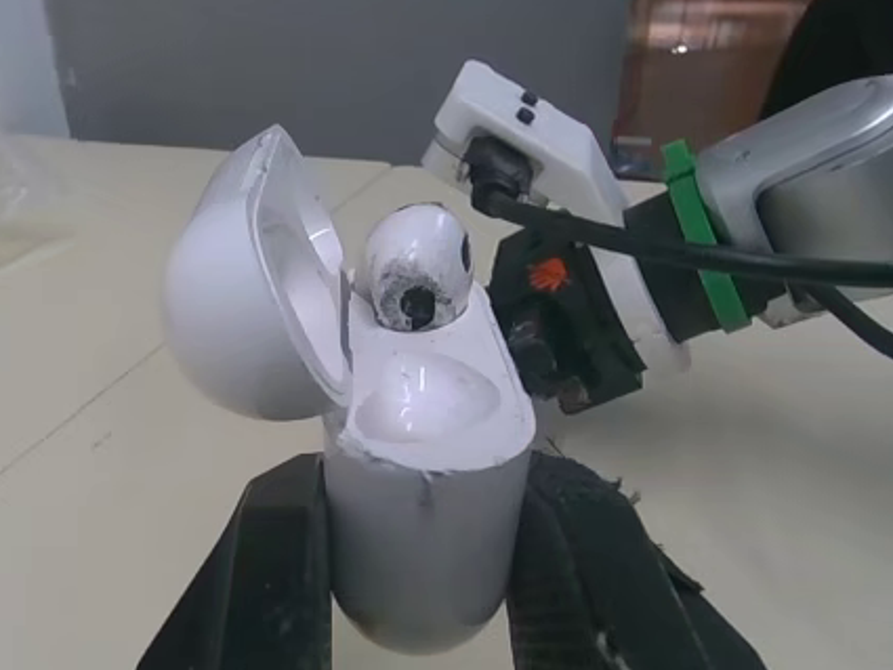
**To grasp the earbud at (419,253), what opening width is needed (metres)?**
0.01 metres

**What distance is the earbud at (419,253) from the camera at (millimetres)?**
86 millimetres from the camera.

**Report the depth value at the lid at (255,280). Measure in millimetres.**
Estimated at 73 millimetres.

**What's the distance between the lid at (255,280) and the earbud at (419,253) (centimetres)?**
About 2 centimetres, straight-line.

